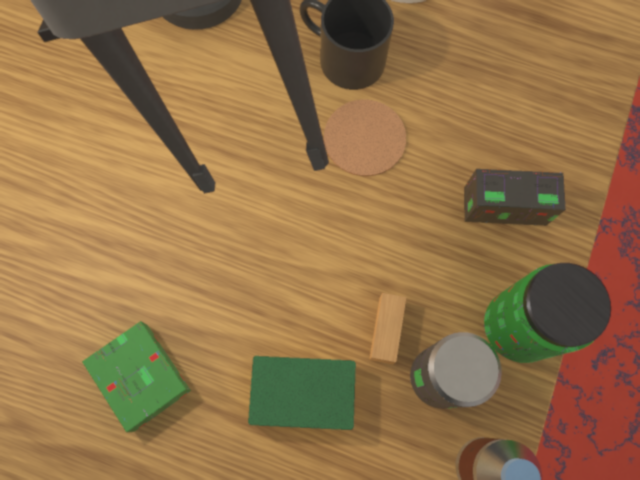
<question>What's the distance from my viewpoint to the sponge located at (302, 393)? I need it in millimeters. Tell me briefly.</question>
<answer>I'd say 649 mm.</answer>
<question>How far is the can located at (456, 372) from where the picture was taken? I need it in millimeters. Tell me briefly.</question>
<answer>Looks like 574 mm.</answer>
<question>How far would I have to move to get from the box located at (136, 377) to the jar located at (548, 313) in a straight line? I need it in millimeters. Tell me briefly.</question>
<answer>Around 409 mm, point to point.</answer>
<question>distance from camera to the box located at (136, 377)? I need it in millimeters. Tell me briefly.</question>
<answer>The box located at (136, 377) sits about 659 mm away.</answer>
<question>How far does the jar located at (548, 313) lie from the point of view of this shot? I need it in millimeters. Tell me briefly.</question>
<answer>That's 568 mm.</answer>
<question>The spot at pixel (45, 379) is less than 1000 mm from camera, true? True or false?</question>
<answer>true</answer>
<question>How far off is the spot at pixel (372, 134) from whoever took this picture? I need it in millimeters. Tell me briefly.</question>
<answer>It's roughly 764 mm from the lens.</answer>
